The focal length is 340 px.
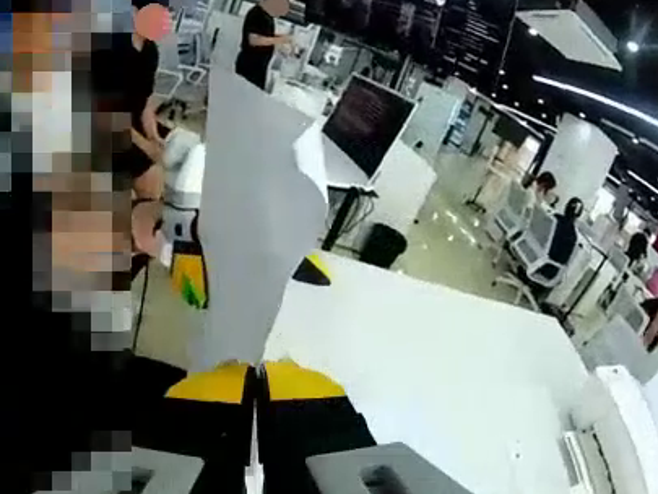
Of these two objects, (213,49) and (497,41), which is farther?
(213,49)

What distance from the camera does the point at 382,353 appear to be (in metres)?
0.600

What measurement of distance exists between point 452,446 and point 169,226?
53.4 centimetres

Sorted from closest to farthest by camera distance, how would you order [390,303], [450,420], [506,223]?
[450,420], [390,303], [506,223]

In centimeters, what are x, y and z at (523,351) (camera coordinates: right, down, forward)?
(54.4, 29.2, 79.4)

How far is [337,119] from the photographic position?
100.4 cm

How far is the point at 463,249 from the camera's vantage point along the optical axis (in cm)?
339.2

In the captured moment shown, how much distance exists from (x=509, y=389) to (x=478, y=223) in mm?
4137

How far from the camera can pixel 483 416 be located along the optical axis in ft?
1.810

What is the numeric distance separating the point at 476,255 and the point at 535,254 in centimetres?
80.2

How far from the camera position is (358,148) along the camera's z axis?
89.8 centimetres

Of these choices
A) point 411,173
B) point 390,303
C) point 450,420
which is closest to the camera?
point 450,420

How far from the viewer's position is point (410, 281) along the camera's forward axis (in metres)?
0.858

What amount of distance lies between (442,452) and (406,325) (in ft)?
0.957

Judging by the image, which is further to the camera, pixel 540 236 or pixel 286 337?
pixel 540 236

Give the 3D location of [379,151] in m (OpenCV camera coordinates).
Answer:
(0.131, -0.232, 0.825)

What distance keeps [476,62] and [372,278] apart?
0.562m

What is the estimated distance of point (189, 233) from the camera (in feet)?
0.962

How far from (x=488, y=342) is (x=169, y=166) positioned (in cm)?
79.8

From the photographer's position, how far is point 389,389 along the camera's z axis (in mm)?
533

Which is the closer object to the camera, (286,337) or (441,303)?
(286,337)

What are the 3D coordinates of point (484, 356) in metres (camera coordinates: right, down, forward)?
(0.372, 0.258, 0.711)

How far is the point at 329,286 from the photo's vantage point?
699 mm
